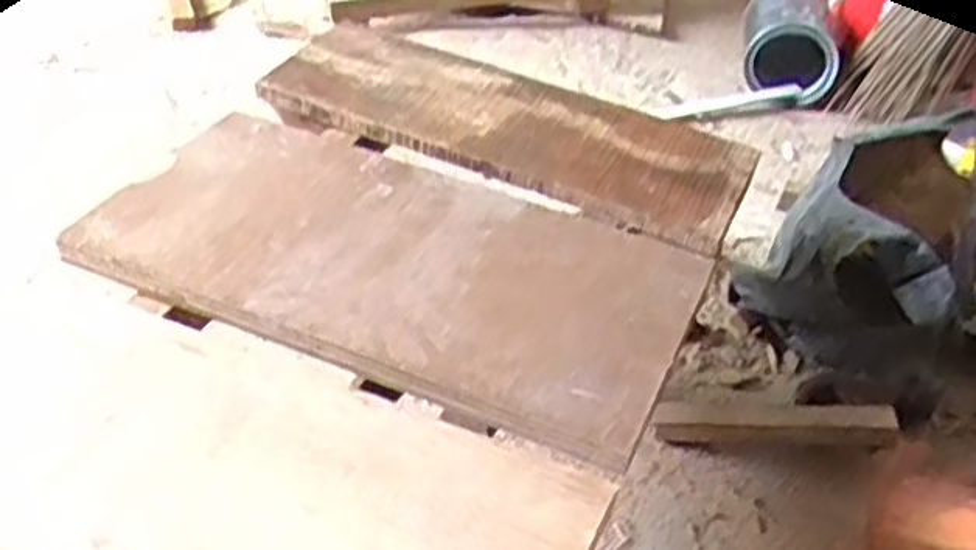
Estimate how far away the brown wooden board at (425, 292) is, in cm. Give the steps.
Opposite edges: (115, 192), (657, 399)
Real span: about 34.0 cm
Apparent span = sqrt((657 - 115)^2 + (399 - 192)^2) = 580 px
Focal length: about 990 px
Depth = focal length * real span / apparent span = 990 * 34.0 / 580 = 58.0 cm
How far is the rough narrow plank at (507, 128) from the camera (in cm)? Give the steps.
Opposite edges: (287, 58), (740, 204)
Real span: about 33.7 cm
Apparent span = sqrt((740 - 287)^2 + (204 - 58)^2) = 476 px
Depth = focal length * real span / apparent span = 990 * 33.7 / 476 = 70.1 cm
